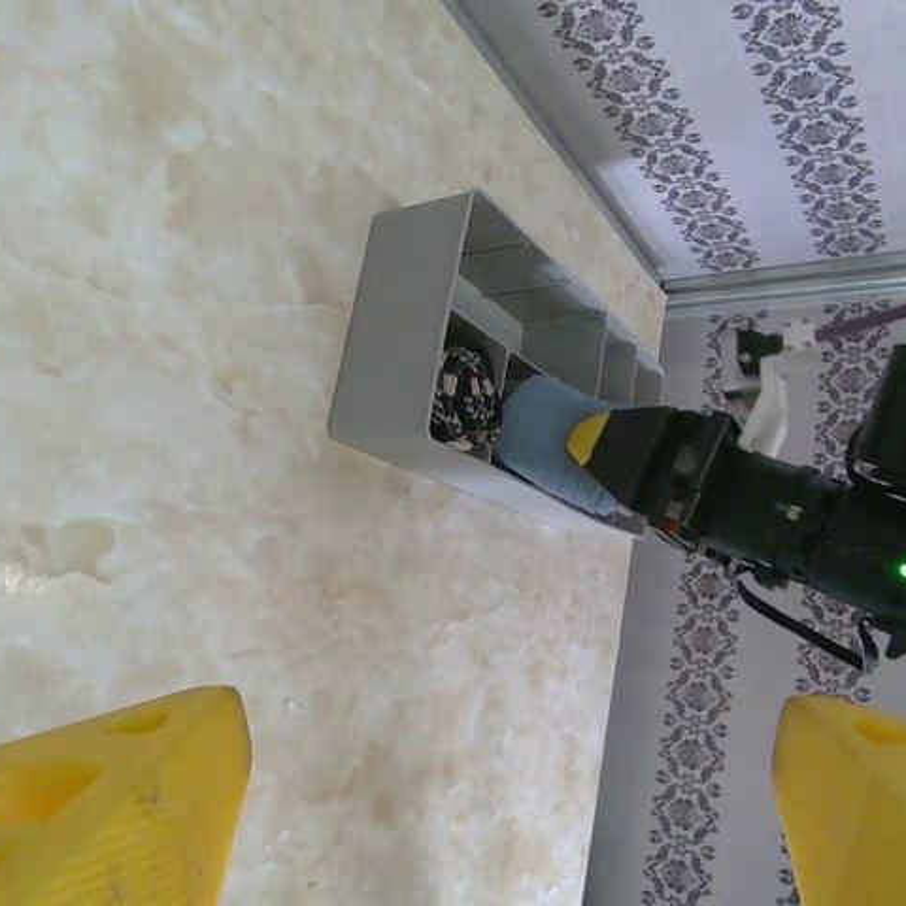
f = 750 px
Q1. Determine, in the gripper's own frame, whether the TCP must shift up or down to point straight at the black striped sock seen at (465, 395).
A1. down

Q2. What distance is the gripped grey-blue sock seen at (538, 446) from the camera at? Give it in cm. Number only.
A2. 45.3

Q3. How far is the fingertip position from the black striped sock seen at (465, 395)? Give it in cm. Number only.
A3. 33.7

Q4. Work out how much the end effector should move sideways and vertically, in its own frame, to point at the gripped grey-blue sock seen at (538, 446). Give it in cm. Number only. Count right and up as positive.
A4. 1.6, -12.0

